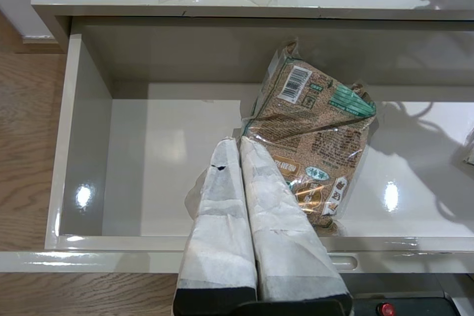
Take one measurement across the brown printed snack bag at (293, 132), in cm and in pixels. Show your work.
True size ≈ 18.1 cm
Endpoints: (248, 118), (361, 154)
Apparent size = √((361 - 248)² + (154 - 118)²) = 119 px
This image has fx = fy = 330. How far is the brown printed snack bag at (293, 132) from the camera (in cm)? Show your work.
Distance from the camera = focal length × true size / apparent size = 330 × 18.1 / 119 = 50.2 cm
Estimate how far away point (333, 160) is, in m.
0.496
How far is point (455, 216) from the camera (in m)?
0.528
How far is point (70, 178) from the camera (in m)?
0.399
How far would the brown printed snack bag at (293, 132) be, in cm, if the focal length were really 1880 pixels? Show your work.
Distance from the camera = focal length × true size / apparent size = 1880 × 18.1 / 119 = 285.9 cm
